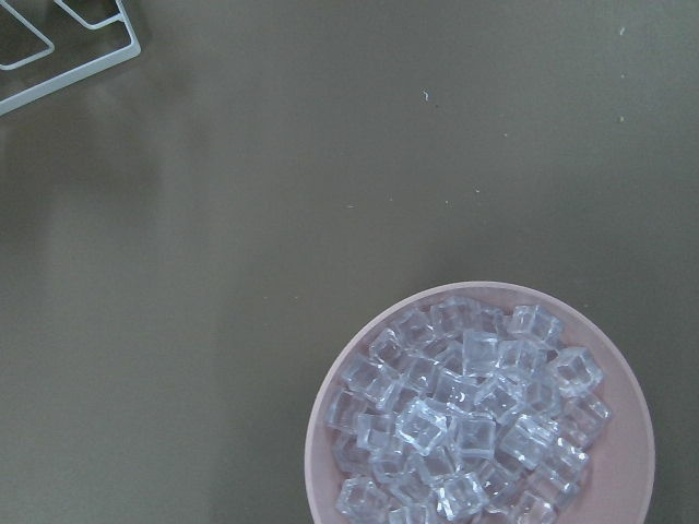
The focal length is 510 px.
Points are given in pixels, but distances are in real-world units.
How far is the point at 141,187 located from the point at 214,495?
0.24m

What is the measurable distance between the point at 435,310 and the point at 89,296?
260 millimetres

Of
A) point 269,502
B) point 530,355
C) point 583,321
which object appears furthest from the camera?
point 269,502

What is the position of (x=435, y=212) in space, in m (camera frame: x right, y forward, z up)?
(0.066, 0.392, 0.041)

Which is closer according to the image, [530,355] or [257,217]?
[530,355]

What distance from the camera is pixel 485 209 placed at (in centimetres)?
39.3

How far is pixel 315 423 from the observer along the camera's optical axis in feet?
0.94

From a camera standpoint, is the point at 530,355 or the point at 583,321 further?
the point at 530,355

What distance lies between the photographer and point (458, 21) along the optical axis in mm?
401

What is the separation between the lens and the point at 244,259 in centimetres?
38.9

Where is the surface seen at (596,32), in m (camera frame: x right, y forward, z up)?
(0.196, 0.402, 0.185)

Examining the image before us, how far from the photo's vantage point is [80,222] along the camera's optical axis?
388mm

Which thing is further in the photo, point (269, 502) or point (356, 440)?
point (269, 502)

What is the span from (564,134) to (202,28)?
0.29 metres

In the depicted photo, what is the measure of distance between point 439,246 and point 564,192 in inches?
4.17

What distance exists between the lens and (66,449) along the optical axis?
1.241 feet

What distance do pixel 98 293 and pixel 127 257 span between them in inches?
1.36

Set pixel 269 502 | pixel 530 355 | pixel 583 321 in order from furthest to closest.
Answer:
pixel 269 502 > pixel 530 355 > pixel 583 321

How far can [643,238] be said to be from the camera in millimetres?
393

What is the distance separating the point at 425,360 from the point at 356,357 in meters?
0.04

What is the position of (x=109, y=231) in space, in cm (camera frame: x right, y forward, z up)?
(-18.4, 38.8, 2.5)

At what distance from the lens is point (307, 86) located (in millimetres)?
396

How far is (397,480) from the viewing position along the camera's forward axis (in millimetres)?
326
